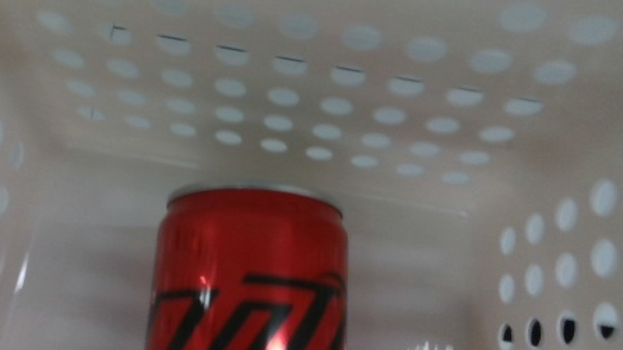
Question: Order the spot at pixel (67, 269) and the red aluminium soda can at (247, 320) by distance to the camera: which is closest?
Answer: The red aluminium soda can at (247, 320).

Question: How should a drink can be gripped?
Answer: Grip it gently around its sides so the thin metal doesn't dent.

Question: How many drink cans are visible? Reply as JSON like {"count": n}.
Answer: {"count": 1}

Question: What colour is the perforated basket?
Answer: White or off-white

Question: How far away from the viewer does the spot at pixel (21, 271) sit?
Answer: Approximately 7.9 inches.

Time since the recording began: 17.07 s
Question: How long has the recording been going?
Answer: 17.07 s

